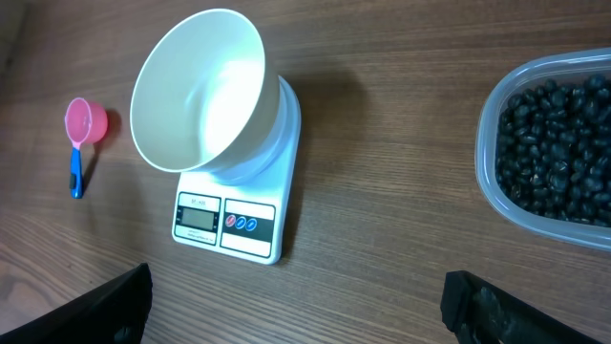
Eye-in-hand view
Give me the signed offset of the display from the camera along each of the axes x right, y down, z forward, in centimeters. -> [-12.6, 5.6, 36.7]
